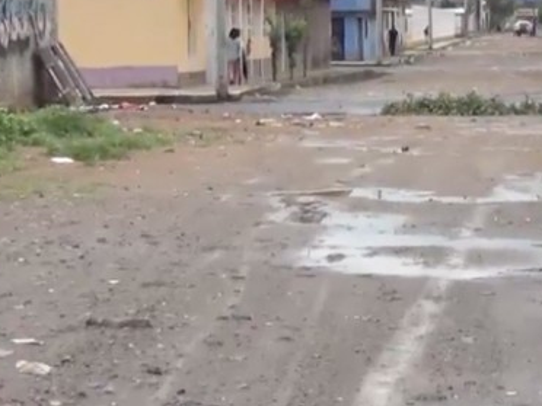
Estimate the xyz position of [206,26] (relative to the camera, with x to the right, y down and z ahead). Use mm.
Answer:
(-1954, -5336, 45828)

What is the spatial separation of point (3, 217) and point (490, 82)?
1502 inches

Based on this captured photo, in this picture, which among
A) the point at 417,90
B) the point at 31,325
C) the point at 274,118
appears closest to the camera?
the point at 31,325

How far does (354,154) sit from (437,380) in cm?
1433

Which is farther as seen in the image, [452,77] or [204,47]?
[452,77]

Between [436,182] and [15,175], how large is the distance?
5.03m

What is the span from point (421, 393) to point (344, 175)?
37.5 feet

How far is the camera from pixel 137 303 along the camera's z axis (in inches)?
389

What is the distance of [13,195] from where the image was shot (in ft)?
52.8

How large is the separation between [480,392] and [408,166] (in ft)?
41.4

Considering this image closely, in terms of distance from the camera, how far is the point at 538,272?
11.0 meters

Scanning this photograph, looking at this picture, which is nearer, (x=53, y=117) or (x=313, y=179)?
(x=313, y=179)

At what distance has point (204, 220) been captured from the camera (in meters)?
14.2

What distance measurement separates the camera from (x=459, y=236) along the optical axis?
13.0 metres

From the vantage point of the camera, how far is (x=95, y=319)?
9259 mm

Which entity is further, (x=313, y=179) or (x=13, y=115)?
(x=13, y=115)

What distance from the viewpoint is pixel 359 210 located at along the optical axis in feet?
49.5

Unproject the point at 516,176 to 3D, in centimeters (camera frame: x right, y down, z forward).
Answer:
(300, -32, 1829)

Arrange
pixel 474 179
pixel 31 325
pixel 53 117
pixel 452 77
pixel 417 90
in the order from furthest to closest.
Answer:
pixel 452 77
pixel 417 90
pixel 53 117
pixel 474 179
pixel 31 325

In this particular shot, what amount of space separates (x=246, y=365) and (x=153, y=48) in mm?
36004

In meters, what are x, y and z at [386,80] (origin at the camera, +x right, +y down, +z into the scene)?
(4.17, -4.41, 54.14)

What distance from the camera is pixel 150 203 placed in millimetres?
15659

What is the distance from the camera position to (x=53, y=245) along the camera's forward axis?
491 inches
